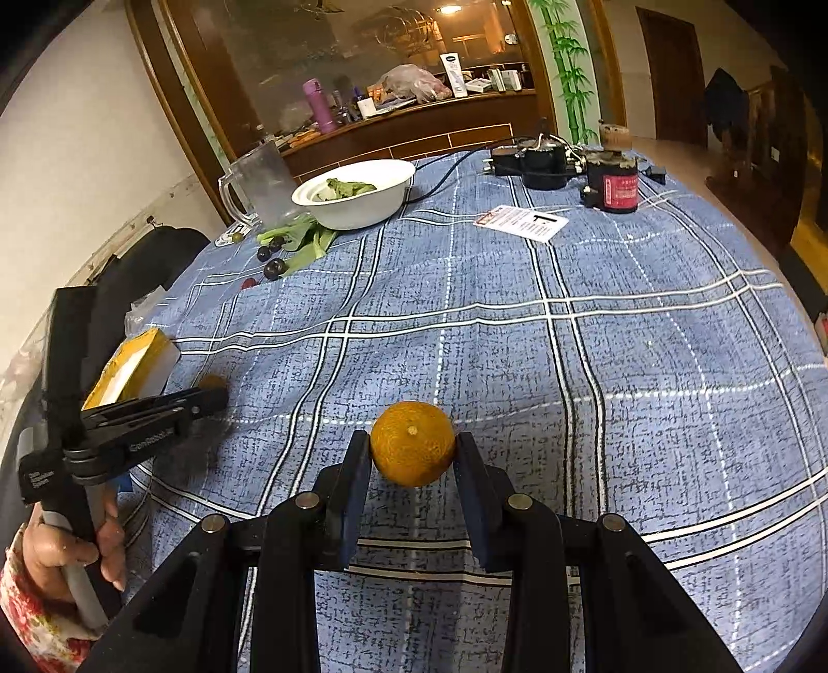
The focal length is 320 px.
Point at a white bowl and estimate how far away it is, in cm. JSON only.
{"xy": [360, 211], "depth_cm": 31.6}
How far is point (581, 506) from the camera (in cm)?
11.2
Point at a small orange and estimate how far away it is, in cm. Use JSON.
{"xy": [412, 438], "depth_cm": 10.7}
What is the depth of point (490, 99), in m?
0.703
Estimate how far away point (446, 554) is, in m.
0.116
